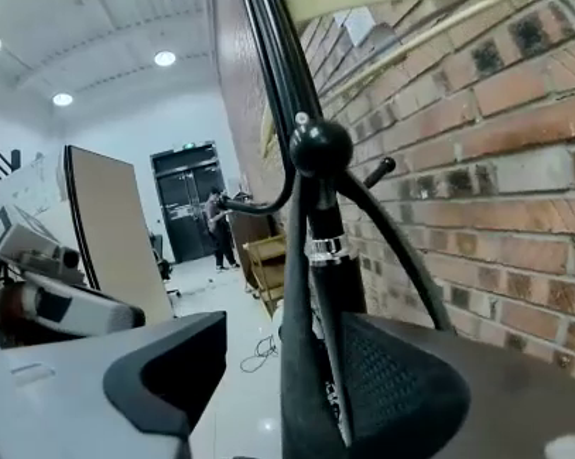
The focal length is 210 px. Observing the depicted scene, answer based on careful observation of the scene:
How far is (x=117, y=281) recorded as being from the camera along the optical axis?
144.3 centimetres

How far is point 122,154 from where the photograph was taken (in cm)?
484.7

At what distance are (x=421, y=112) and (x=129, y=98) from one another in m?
7.354

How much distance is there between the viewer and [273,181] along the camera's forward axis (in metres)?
1.872

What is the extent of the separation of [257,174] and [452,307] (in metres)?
2.430

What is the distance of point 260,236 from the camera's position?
7.417 ft

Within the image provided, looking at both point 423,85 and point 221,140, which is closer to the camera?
point 423,85

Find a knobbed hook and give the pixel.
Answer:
[322, 146]

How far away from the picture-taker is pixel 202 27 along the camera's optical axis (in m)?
3.774

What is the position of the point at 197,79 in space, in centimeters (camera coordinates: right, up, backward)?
(-261.7, 428.5, -501.9)

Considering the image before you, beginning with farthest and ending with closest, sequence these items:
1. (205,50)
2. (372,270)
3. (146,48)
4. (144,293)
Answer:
(205,50) > (146,48) > (144,293) > (372,270)

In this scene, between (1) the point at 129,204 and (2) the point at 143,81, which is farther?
(2) the point at 143,81

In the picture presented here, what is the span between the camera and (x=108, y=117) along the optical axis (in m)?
4.562

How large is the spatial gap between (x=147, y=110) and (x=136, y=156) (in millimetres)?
1344

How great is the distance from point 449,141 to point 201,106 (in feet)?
21.294

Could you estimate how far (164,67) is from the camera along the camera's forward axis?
185.04 inches

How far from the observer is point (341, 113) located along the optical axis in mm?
608

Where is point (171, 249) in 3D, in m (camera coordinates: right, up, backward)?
(-3.284, -0.598, -5.632)
